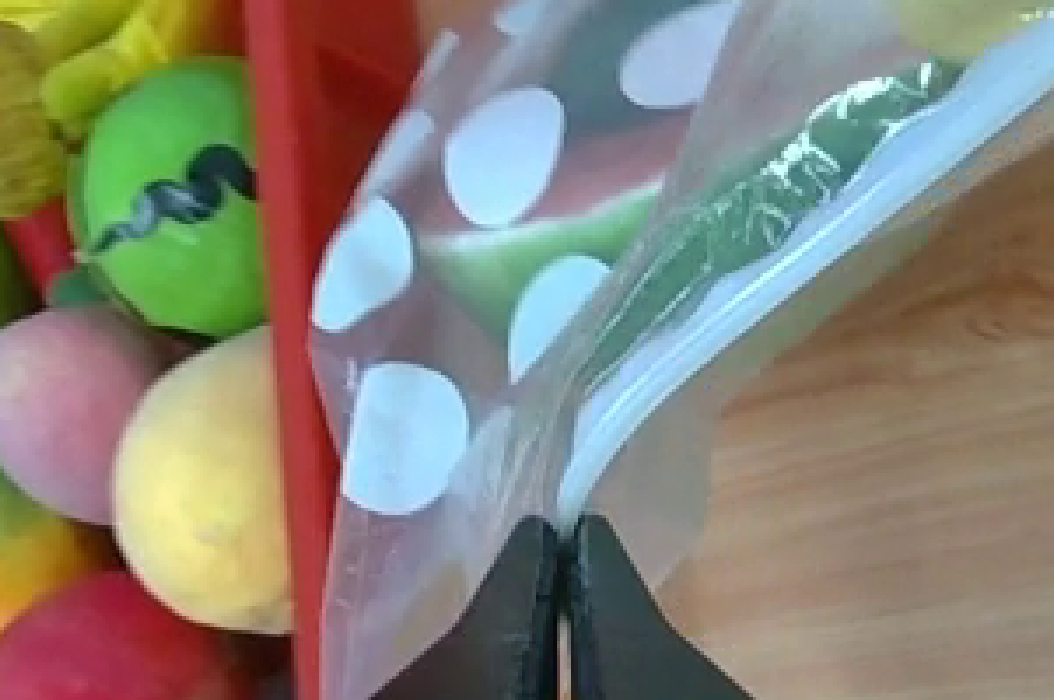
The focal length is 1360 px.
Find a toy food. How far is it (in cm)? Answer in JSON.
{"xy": [166, 173], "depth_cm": 35.6}
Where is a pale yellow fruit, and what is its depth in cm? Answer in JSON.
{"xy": [197, 491], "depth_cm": 33.8}
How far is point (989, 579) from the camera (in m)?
0.302
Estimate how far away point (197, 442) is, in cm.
34.1
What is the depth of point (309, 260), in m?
0.334
